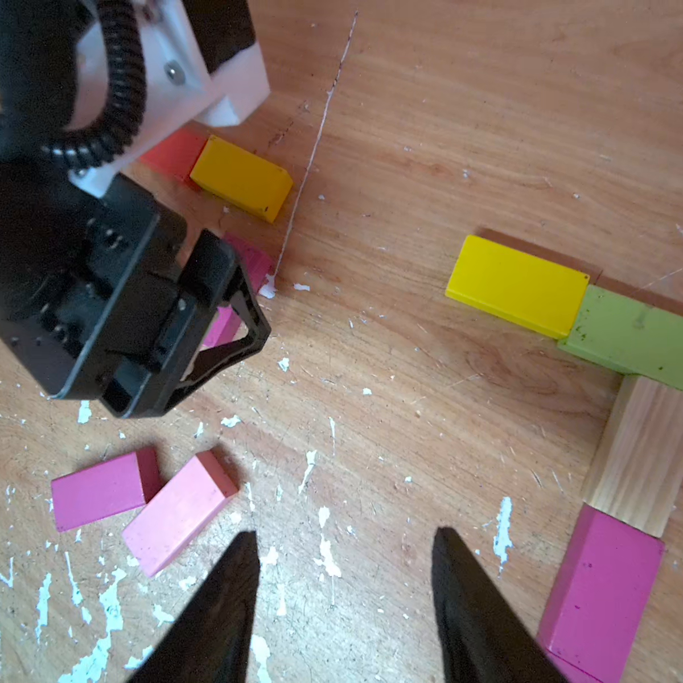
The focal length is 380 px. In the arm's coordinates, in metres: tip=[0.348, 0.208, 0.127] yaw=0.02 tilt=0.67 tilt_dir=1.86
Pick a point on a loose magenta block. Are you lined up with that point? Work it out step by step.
Loose magenta block: pixel (102, 488)
Going straight down, the gripper lands at: (394, 477)
Error right in the picture ≈ -0.170 m
Error up in the picture ≈ -0.011 m
Picture right, in the arm's axes = (cos(yaw), sin(yaw)) = (cos(0.02), sin(0.02)) = (1.000, 0.020)
Picture up, in the arm's axes = (-sin(yaw), cos(yaw)) = (-0.020, 1.000)
Move = error right × picture right + error up × picture up = -0.170 × (1.000, 0.020) + (-0.011) × (-0.020, 1.000) = (-0.170, -0.014) m
Goal = tip + move = (0.348, 0.208) + (-0.170, -0.014) = (0.178, 0.194) m
Distance to move = √((-0.170)² + (-0.014)²) = 0.171 m
Lined up (within 0.02 m)? 0.171 ≥ 0.02, so no
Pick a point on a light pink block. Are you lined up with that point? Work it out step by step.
Light pink block: pixel (179, 510)
Going straight down, the gripper lands at: (394, 477)
Error right in the picture ≈ -0.120 m
Error up in the picture ≈ -0.020 m
Picture right, in the arm's axes = (cos(yaw), sin(yaw)) = (cos(0.02), sin(0.02)) = (1.000, 0.020)
Picture up, in the arm's axes = (-sin(yaw), cos(yaw)) = (-0.020, 1.000)
Move = error right × picture right + error up × picture up = -0.120 × (1.000, 0.020) + (-0.020) × (-0.020, 1.000) = (-0.120, -0.022) m
Goal = tip + move = (0.348, 0.208) + (-0.120, -0.022) = (0.228, 0.186) m
Distance to move = √((-0.120)² + (-0.022)²) = 0.122 m
Lined up (within 0.02 m)? 0.122 ≥ 0.02, so no
